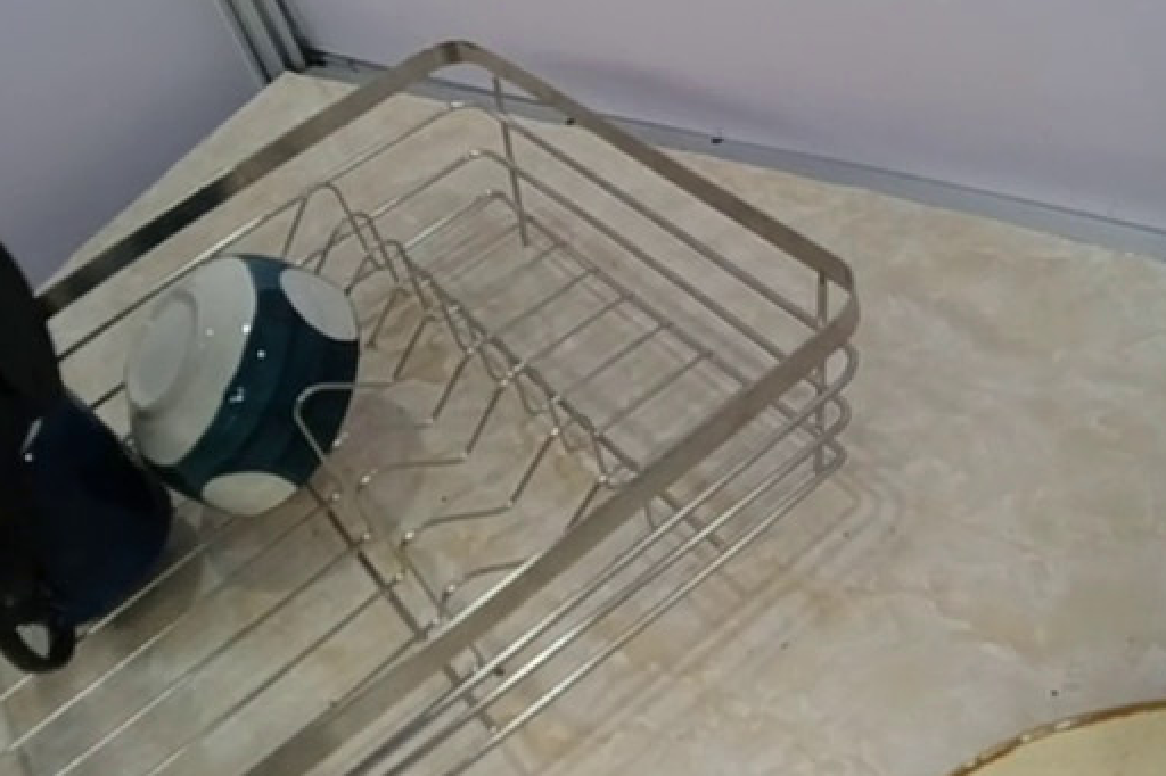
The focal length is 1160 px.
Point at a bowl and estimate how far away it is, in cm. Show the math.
Position in the image: (247, 333)
Edges: (184, 492), (296, 268)
Apparent span = √((296 - 184)² + (492 - 268)²) = 250 px
Real span ≈ 10.5 cm
Distance = focal length · real span / apparent span = 1160 · 10.5 / 250 = 48.7 cm
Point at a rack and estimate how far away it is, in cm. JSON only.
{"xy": [606, 351], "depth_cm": 55.8}
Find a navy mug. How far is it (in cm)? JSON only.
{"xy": [105, 510], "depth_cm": 43.9}
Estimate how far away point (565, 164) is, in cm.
67.2
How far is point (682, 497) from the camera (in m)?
0.49
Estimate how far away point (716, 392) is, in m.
0.52
